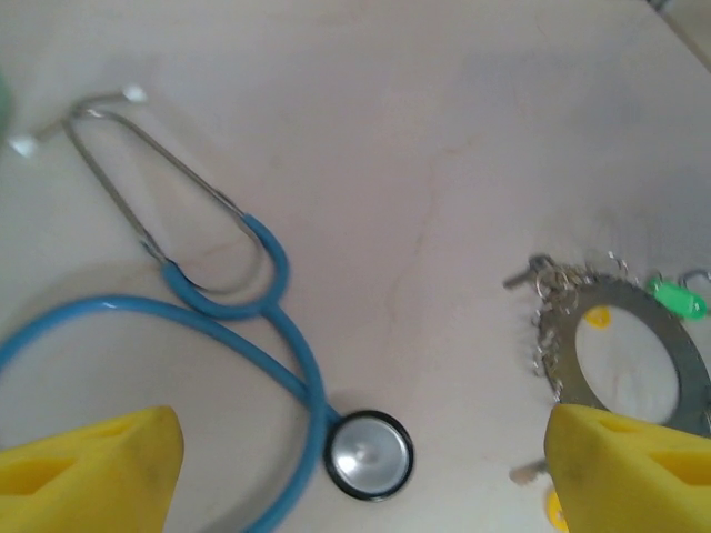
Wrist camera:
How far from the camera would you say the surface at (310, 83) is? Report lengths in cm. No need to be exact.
The surface at (310, 83) sits about 35 cm away.

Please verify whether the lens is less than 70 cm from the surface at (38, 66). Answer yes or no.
Yes

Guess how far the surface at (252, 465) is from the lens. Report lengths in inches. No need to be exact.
The depth is 8 in.

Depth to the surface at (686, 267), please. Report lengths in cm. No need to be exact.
I'd estimate 37 cm.

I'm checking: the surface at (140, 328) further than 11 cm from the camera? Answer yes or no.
Yes

